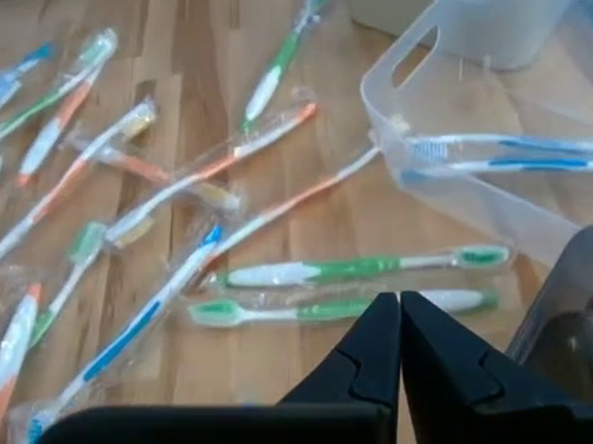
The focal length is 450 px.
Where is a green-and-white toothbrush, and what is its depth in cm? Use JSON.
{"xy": [221, 312], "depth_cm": 27.4}
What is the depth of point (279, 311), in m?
0.275
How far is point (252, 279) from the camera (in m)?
0.286
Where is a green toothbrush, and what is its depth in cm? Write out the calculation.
Pixel: (471, 257)
Edge pixels: (217, 280), (510, 254)
Size in the image = sqrt((510 - 217)^2 + (280 - 254)^2) = 294 px
True size ≈ 18.6 cm
Distance = focal length * true size / size in the image = 450 * 18.6 / 294 = 28.5 cm
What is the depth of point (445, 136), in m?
0.314
